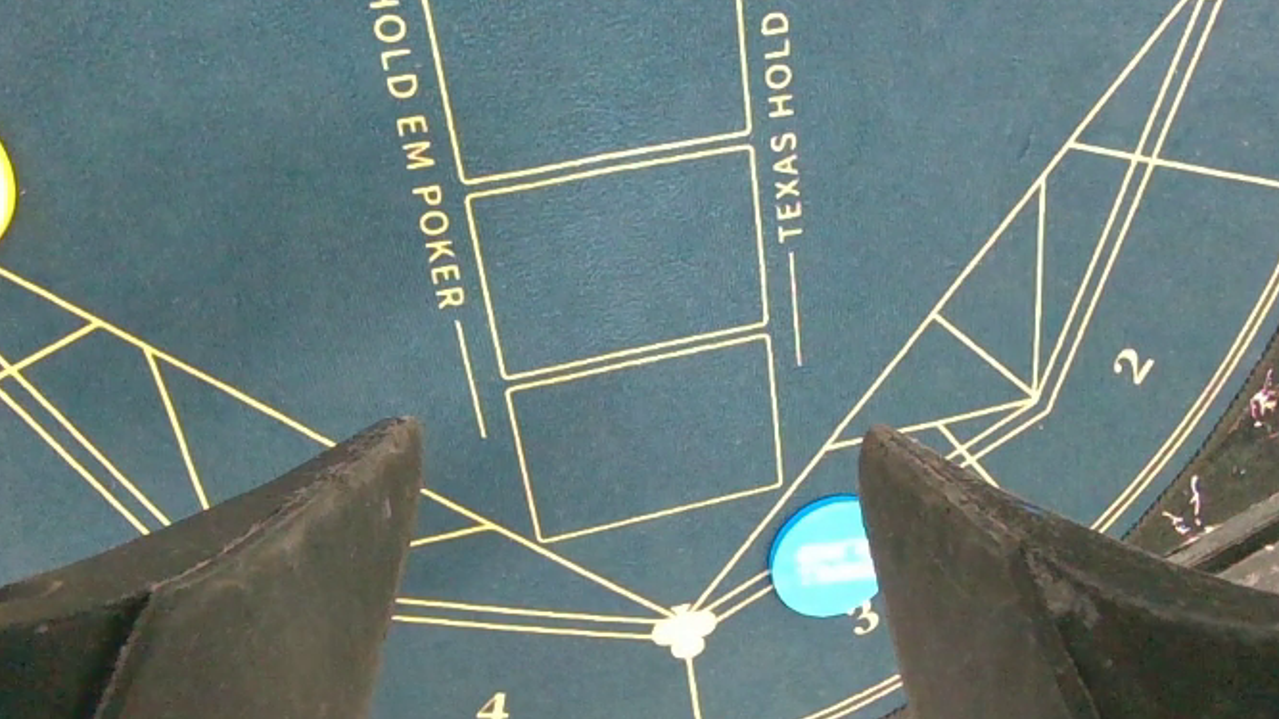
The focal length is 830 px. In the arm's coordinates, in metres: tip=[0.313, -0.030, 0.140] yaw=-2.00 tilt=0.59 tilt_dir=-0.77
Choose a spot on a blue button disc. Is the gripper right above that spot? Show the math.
Blue button disc: at (825, 556)
Going straight down, the gripper lands at: (558, 278)
Gap right in the image ≈ 0.096 m
Gap up in the image ≈ -0.111 m
Image right, in the arm's axes = (cos(yaw), sin(yaw)) = (cos(-2.00), sin(-2.00)) = (-0.416, -0.909)
Image up, in the arm's axes = (-sin(yaw), cos(yaw)) = (0.909, -0.416)
Move = gap right × image right + gap up × image up = 0.096 × (-0.416, -0.909) + (-0.111) × (0.909, -0.416) = (-0.141, -0.041) m
New position = tip + move = (0.313, -0.030) + (-0.141, -0.041) = (0.172, -0.071) m
Distance to move = √((-0.141)² + (-0.041)²) = 0.147 m
Lined up (within 0.02 m)? 0.147 ≥ 0.02, so no
